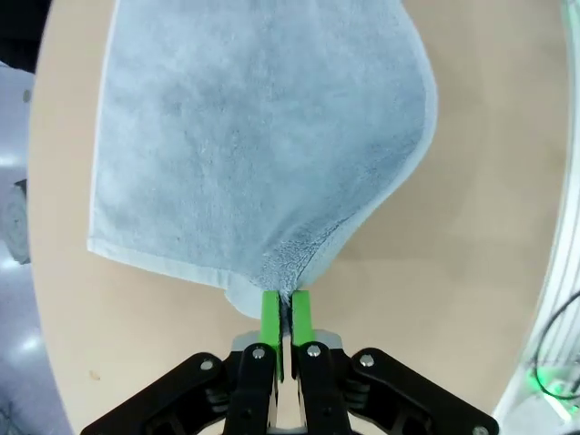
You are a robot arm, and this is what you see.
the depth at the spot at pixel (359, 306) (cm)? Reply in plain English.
It's about 28.1 cm away.
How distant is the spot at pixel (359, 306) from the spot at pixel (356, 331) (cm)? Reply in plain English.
Roughly 2.6 cm.
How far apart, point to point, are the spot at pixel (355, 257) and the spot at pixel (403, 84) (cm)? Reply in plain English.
About 15.0 cm.
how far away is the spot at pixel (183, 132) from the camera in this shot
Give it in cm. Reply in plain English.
Somewhere near 28.0 cm.
